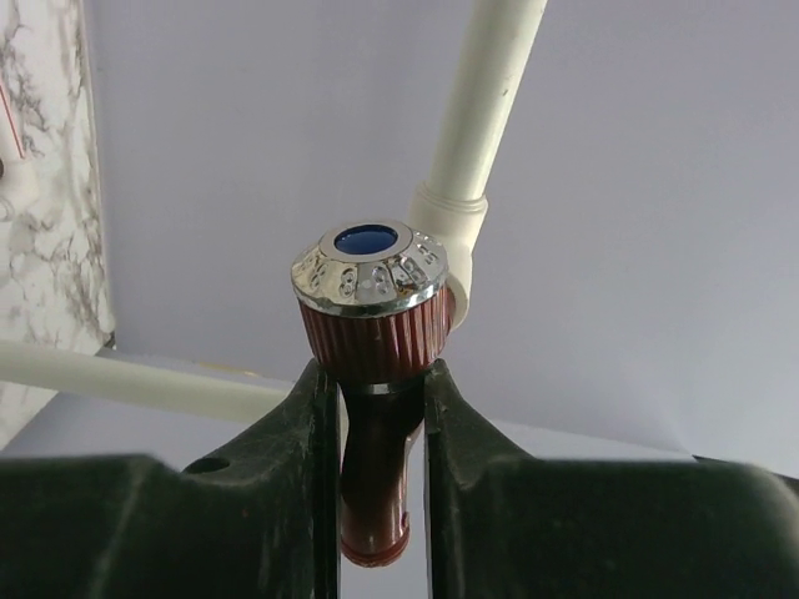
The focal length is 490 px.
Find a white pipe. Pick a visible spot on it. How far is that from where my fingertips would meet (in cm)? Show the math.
Where the fingertips would meet: pixel (384, 367), depth ≈ 14.9 cm
White pipe: pixel (31, 365), depth ≈ 29.6 cm
Forward = object depth - fingertip depth = 29.6 - 14.9 = 14.7 cm
Right of the fingertips ≈ -22.2 cm
Down from the fingertips ≈ 1.9 cm
Distance = √(forward² + right² + down²) = √(14.7² + (-22.2)² + 1.9²) = 26.7 cm
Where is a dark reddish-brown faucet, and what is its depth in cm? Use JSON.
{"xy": [370, 283], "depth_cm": 10.9}
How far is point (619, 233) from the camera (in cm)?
61.2
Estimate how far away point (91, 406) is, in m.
0.636
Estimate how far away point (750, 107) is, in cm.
52.9
